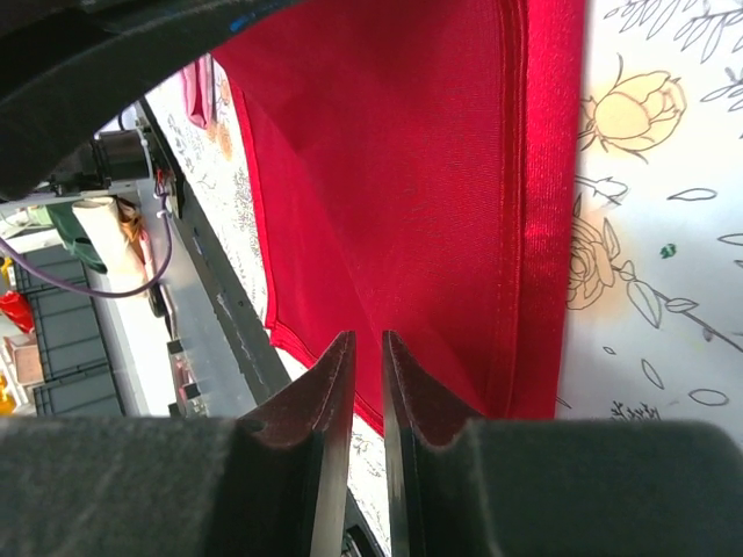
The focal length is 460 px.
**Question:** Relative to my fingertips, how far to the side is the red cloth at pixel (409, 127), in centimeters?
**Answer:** Right 1.4 cm

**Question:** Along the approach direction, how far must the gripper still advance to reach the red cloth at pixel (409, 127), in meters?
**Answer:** Around 0.062 m

